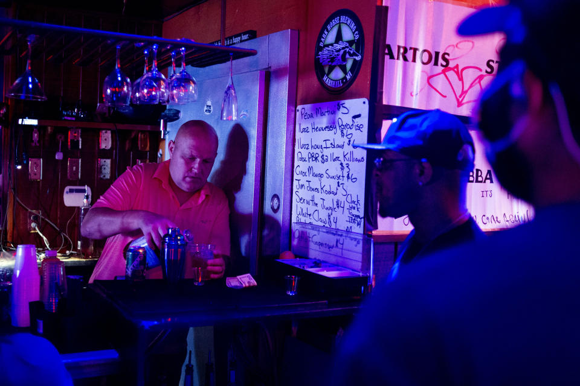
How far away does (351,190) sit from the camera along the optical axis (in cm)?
297

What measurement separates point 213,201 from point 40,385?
2633mm

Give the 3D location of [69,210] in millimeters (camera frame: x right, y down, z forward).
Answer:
(-2038, 159, 5199)

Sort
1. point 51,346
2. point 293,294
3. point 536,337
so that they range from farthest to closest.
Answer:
point 293,294, point 51,346, point 536,337

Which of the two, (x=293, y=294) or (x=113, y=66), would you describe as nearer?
(x=293, y=294)

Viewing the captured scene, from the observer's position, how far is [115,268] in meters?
3.50

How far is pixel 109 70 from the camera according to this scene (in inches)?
205

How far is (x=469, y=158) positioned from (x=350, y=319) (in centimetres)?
101

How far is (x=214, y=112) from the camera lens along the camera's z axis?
4035 mm

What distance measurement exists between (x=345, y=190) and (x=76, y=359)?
61.6 inches

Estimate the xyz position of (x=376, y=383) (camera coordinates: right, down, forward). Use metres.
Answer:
(0.08, 0.17, 0.50)

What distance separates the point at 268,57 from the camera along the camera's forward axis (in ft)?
11.6

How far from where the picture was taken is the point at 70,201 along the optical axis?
16.5ft

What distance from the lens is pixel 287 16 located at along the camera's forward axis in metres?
3.46

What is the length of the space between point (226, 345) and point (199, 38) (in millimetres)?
2540

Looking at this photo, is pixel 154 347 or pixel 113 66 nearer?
pixel 154 347

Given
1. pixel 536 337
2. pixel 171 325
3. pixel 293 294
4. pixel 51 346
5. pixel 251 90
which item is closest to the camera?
pixel 536 337

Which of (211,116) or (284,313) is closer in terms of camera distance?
(284,313)

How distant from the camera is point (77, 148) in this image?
520 cm

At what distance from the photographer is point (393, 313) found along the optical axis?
0.51 metres

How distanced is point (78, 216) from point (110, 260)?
1.89 metres

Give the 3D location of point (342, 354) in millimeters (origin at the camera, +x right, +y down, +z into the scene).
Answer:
(51, 155, 539)

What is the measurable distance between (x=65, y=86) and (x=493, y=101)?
5.18 m
